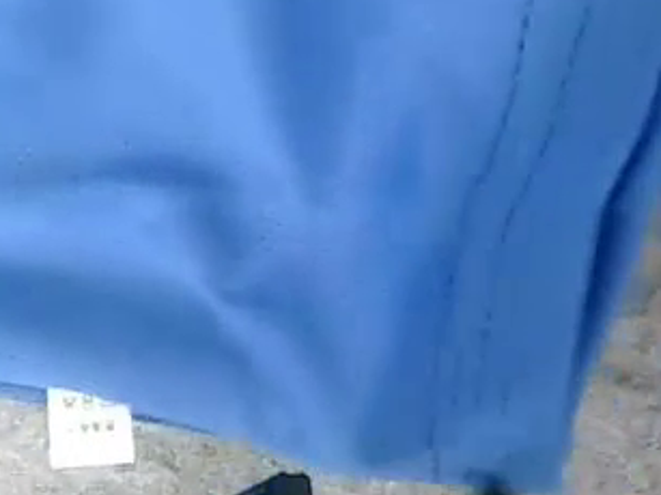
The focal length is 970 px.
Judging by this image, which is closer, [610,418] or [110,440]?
[610,418]

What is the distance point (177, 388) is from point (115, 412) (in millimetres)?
26

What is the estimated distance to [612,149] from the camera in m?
0.124

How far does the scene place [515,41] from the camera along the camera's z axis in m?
0.122

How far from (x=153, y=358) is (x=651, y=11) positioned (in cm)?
8.9

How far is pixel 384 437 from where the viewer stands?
0.151 meters

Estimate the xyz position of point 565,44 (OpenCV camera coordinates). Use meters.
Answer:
(0.028, -0.025, 0.120)

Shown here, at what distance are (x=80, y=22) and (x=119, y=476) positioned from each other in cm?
9.2

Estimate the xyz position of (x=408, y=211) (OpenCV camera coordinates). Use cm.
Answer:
(1.1, -0.5, 13.6)

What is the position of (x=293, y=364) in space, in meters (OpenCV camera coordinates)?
(-0.006, 0.018, 0.149)

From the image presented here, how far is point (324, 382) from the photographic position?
0.488ft

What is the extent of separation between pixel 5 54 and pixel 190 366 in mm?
52

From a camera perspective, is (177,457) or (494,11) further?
(177,457)

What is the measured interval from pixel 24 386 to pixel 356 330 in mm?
61

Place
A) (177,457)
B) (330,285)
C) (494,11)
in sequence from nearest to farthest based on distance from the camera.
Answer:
(494,11) → (330,285) → (177,457)

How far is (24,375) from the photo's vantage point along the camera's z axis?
16.1cm

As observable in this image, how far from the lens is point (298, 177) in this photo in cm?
13.7

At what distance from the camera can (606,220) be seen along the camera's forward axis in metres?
0.129

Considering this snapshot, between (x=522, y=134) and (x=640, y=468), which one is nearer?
(x=522, y=134)

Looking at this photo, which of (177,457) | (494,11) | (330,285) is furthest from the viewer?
(177,457)

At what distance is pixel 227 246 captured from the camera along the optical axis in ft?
0.473

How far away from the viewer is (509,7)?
12.0 cm

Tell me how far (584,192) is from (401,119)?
1.02 inches
